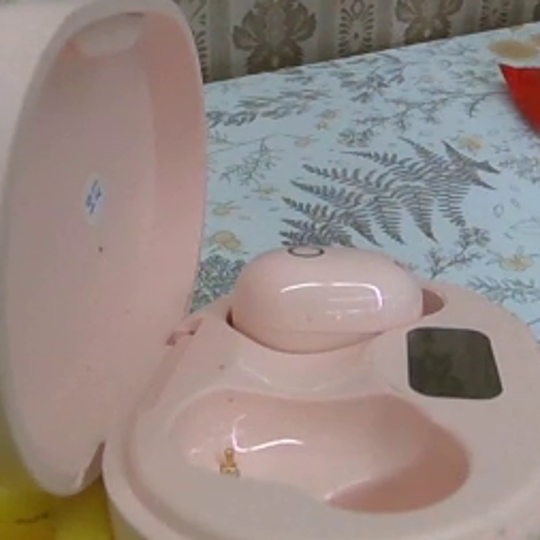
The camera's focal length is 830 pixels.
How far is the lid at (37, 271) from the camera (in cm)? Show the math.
Actual span: about 3.6 cm
Edge pixels: (5, 481), (79, 0)
Span in the image = sqrt((79 - 5)^2 + (481 - 0)^2) = 487 px
Distance from the camera = focal length * actual span / span in the image = 830 * 3.6 / 487 = 6.1 cm
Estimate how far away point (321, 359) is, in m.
0.082
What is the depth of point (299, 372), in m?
0.079
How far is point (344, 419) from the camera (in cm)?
7.1
